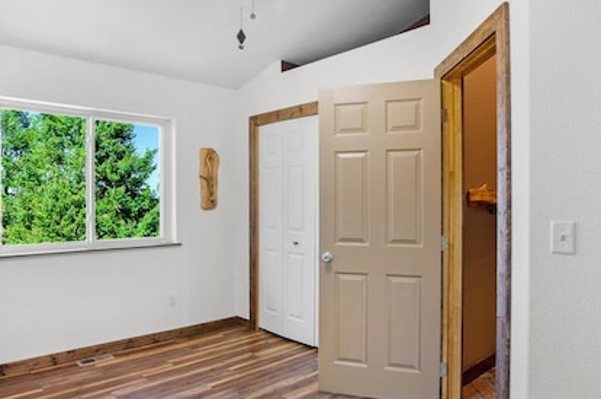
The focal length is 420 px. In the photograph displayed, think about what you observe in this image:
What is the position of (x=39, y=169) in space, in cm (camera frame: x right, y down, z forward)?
(-212, -25, 320)

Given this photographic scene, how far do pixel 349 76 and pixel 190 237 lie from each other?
211 centimetres

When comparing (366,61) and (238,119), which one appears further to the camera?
(238,119)

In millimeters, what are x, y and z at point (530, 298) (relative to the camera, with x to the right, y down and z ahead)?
(885, 387, 1700)

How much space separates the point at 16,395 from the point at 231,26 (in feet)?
10.3

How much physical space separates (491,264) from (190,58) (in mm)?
3027

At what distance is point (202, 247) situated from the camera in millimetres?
4162

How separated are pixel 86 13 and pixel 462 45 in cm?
247

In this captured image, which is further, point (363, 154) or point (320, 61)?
point (320, 61)

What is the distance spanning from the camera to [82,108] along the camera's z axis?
132 inches

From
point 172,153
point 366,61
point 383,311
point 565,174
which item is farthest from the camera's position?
point 172,153

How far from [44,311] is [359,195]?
8.52 feet

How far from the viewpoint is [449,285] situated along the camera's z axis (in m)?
2.67

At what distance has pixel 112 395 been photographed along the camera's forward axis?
2689 mm

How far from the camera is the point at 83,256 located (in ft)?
11.0

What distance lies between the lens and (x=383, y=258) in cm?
274

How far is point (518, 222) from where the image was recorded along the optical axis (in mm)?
1776

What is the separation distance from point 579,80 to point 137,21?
2.82 metres

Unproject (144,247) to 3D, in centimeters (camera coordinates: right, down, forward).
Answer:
(-145, 44, 371)

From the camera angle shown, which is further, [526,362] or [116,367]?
[116,367]

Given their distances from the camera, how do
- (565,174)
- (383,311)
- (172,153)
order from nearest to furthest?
(565,174) → (383,311) → (172,153)

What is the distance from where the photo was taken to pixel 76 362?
10.6 feet

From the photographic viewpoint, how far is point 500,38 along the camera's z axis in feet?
6.23
